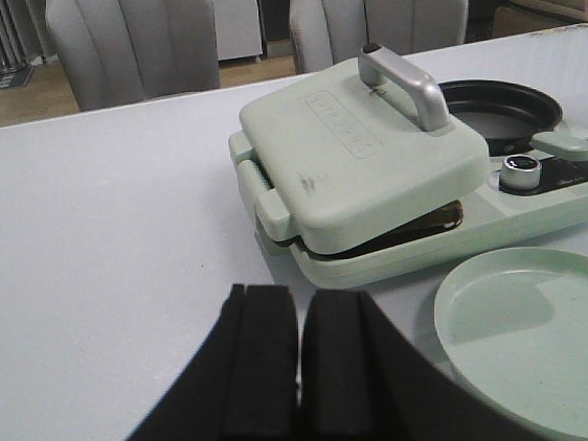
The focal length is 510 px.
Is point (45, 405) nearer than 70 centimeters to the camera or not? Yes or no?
Yes.
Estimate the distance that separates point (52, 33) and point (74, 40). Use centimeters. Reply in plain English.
It comes to 5.8 centimeters.
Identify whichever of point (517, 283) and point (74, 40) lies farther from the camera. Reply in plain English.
Point (74, 40) lies farther out.
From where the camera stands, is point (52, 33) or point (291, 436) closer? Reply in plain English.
Should be point (291, 436).
